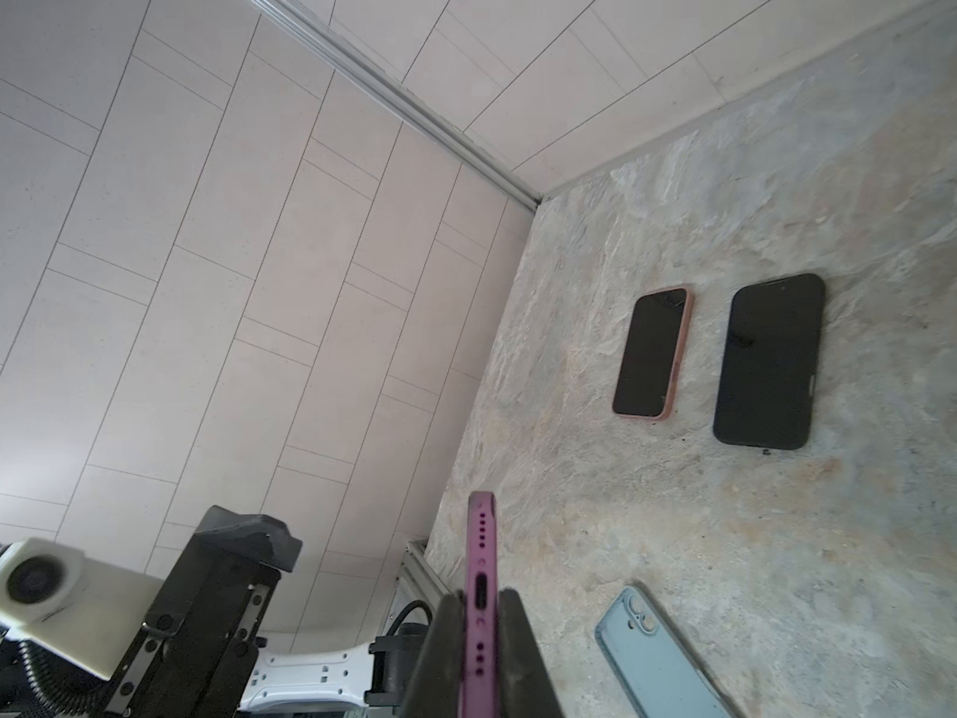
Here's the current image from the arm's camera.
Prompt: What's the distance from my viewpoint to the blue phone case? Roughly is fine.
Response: 0.36 meters

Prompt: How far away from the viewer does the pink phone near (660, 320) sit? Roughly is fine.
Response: 0.47 meters

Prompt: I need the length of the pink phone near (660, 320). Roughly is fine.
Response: 0.15 meters

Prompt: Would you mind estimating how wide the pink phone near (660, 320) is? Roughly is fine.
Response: 0.07 meters

